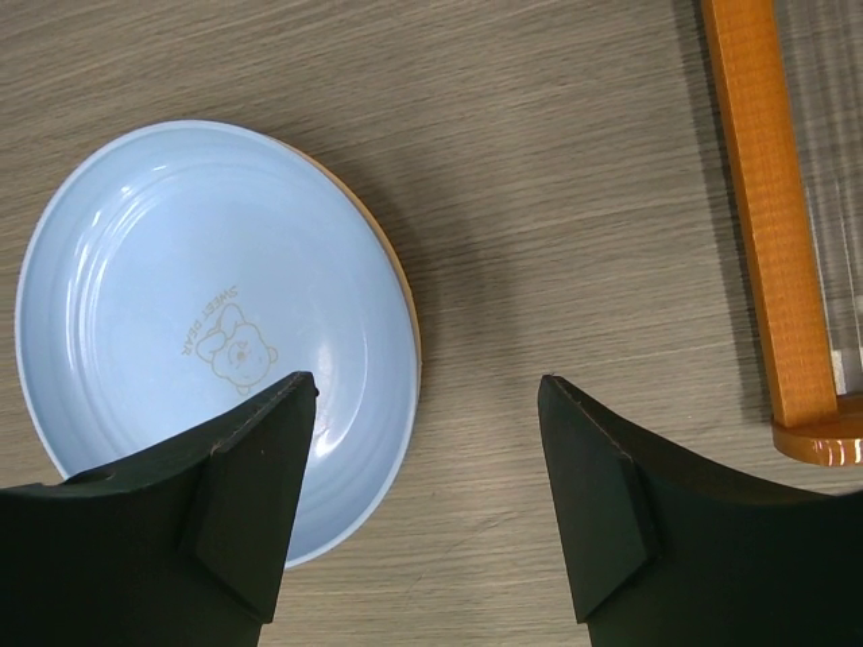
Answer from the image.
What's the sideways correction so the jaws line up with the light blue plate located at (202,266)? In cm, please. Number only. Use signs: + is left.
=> 10.7
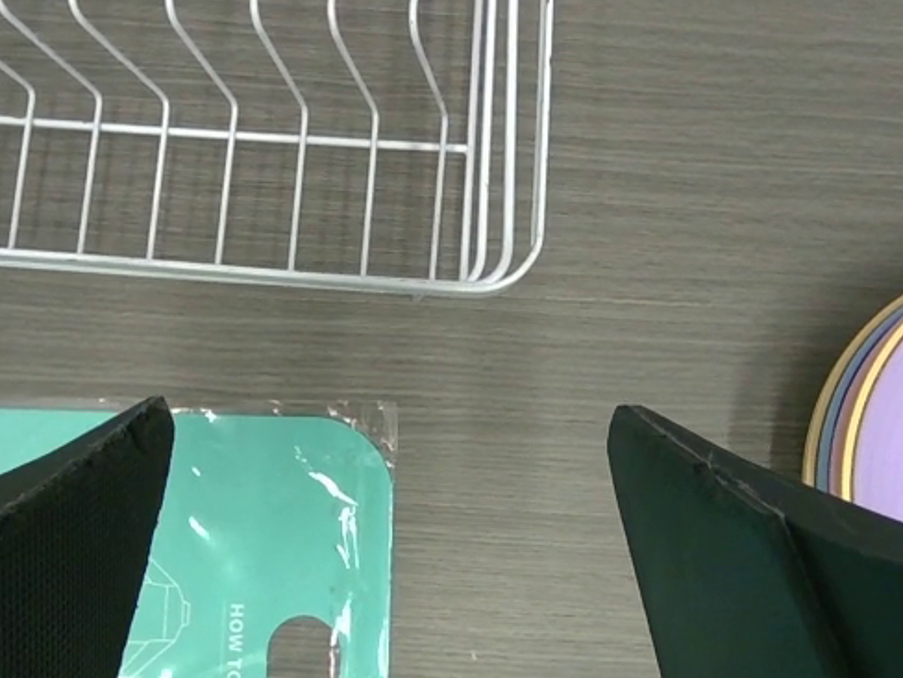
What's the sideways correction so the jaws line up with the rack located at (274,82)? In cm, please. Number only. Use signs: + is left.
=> 5.9
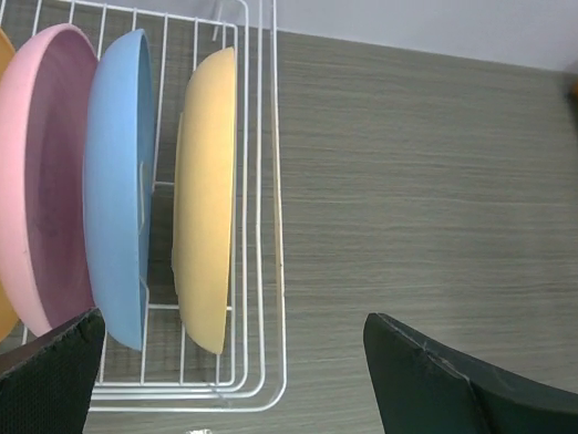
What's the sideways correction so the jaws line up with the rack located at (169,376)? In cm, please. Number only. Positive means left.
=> 6.1
